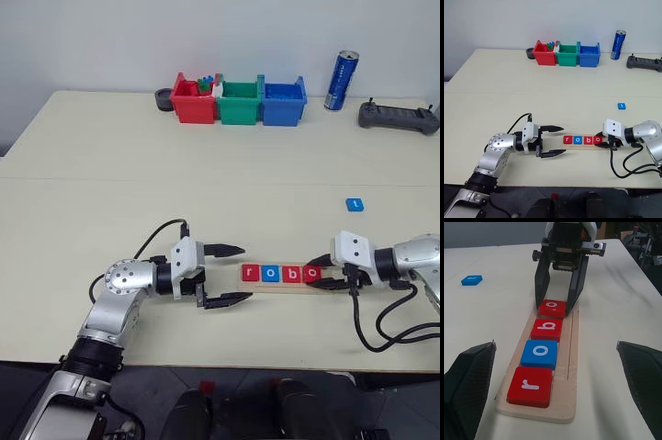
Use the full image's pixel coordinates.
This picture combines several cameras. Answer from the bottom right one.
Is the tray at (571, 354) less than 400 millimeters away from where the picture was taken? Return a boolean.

True

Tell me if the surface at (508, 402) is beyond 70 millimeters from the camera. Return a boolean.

True

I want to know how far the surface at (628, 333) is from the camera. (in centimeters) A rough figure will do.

Maybe 20 centimeters.

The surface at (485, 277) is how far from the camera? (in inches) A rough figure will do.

About 14 inches from the camera.

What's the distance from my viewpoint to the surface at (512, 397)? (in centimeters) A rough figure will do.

It's 13 centimeters away.

